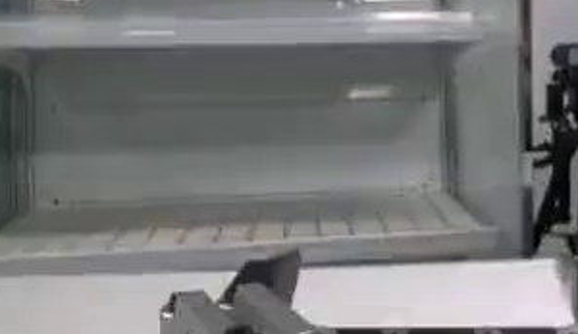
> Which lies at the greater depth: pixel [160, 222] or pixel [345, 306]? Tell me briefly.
Of the pair pixel [160, 222] and pixel [345, 306], the one farther out is pixel [160, 222].
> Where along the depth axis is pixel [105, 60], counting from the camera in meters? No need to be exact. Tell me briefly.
From the lens, pixel [105, 60] is about 1.4 m away.
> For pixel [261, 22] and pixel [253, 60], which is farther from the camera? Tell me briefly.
Checking pixel [261, 22] against pixel [253, 60], the farther from the camera turns out to be pixel [253, 60].
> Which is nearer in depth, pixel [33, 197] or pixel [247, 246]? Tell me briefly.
From the camera's viewpoint, the closer of pixel [33, 197] and pixel [247, 246] is pixel [247, 246].
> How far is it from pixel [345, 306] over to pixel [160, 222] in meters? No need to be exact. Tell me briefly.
In the real scene, pixel [345, 306] and pixel [160, 222] are separated by 0.7 m, point to point.
